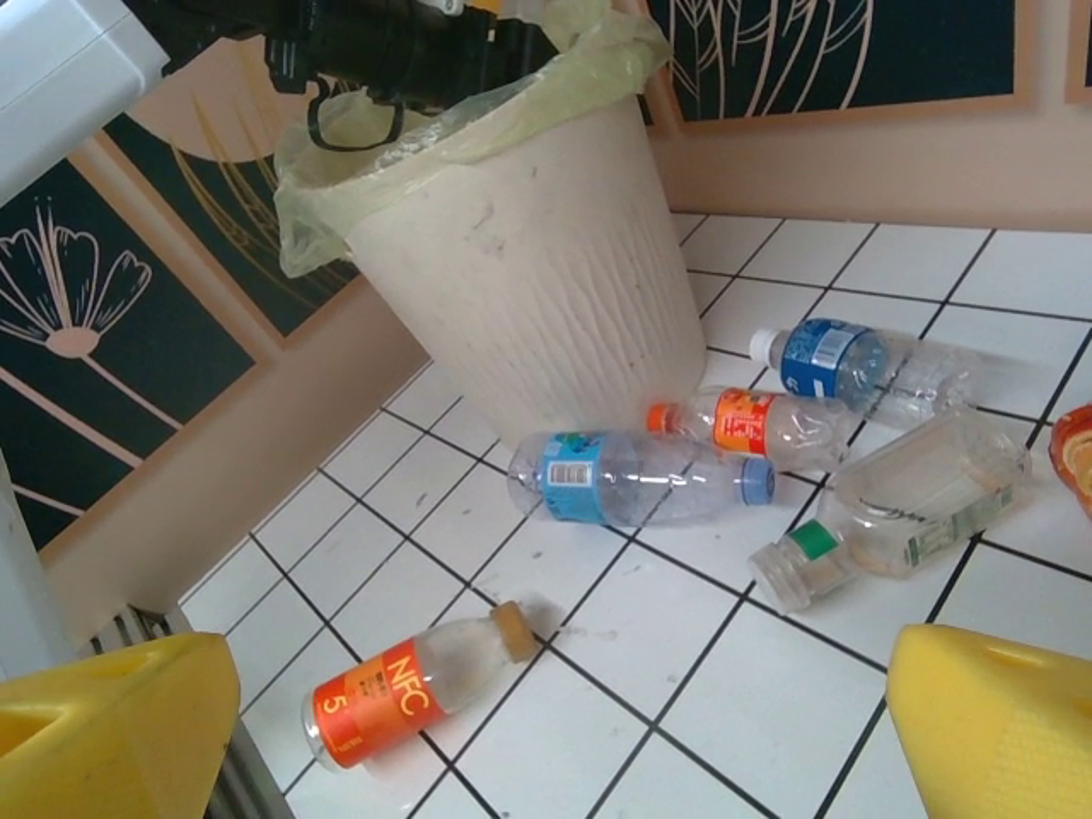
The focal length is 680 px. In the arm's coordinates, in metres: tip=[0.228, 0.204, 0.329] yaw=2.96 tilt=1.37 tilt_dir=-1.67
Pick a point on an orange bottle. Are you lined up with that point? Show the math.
Orange bottle: pixel (1079, 464)
Going straight down, the gripper lands: below the picture
Gap right in the picture: about 0.193 m
Gap up in the picture: about 0.207 m
Picture right, in the arm's axes = (cos(yaw), sin(yaw)) = (cos(2.96), sin(2.96)) = (-0.984, 0.181)
Picture up, in the arm's axes = (-sin(yaw), cos(yaw)) = (-0.181, -0.984)
Move = gap right * picture right + gap up * picture up = 0.193 * (-0.984, 0.181) + 0.207 * (-0.181, -0.984) = (-0.227, -0.169) m
Goal = tip + move = (0.228, 0.204) + (-0.227, -0.169) = (0.001, 0.035) m
Distance to move = sqrt((-0.227)^2 + (-0.169)^2) = 0.283 m
Lined up (within 0.02 m)? 0.283 >= 0.02, so no
